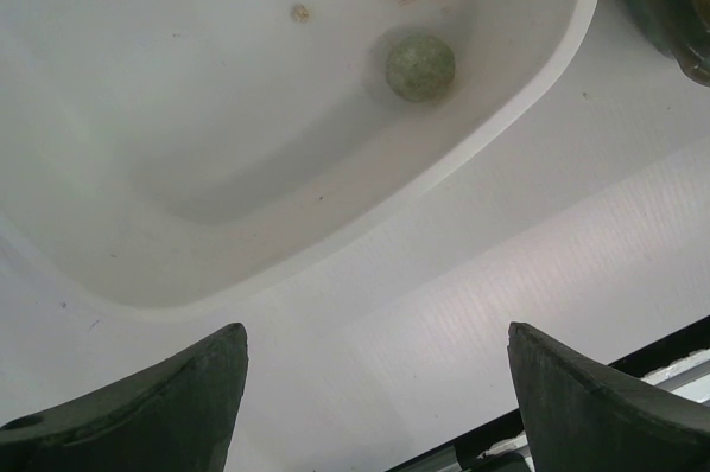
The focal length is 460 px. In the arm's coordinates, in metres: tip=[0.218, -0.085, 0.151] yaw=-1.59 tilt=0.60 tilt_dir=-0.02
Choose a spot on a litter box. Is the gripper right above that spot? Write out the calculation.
Litter box: at (701, 27)
Spot straight below the gripper: (380, 246)
Gap right in the picture ≈ 0.136 m
Gap up in the picture ≈ 0.106 m
Picture right, in the arm's axes = (cos(yaw), sin(yaw)) = (cos(-1.59), sin(-1.59)) = (-0.019, -1.000)
Picture up, in the arm's axes = (-sin(yaw), cos(yaw)) = (1.000, -0.019)
Move = gap right × picture right + gap up × picture up = 0.136 × (-0.019, -1.000) + 0.106 × (1.000, -0.019) = (0.103, -0.138) m
Target = tip + move = (0.218, -0.085) + (0.103, -0.138) = (0.321, -0.223) m
Length of the move = √(0.103² + (-0.138)²) = 0.172 m
Lined up (within 0.02 m)? 0.172 ≥ 0.02, so no
